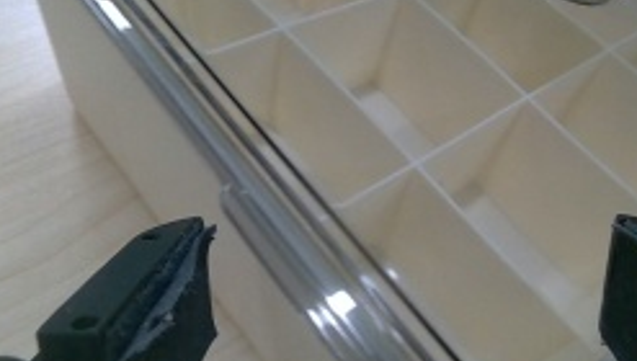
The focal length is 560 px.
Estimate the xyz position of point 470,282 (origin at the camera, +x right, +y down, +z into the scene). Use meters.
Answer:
(0.044, 0.030, 0.158)

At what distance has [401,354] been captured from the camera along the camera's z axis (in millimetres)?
87

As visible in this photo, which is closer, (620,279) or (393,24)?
(620,279)

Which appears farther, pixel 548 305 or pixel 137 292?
pixel 548 305

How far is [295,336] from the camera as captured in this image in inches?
5.17

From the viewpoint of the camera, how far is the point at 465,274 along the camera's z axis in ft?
0.520

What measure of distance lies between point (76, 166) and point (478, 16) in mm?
177

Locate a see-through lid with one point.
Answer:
(478, 99)

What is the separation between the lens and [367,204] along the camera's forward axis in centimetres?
15.3

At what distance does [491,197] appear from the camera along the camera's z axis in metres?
0.214

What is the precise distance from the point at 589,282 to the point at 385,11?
0.123 m

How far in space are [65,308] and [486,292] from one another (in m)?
0.118

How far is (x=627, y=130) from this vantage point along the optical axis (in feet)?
0.712

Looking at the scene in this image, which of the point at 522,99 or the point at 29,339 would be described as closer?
the point at 29,339

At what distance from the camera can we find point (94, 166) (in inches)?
7.67

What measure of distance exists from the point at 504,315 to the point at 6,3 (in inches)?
8.70

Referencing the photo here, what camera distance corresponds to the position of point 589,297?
19.2cm

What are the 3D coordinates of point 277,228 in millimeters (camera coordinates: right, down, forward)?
(-7, 9, 99)
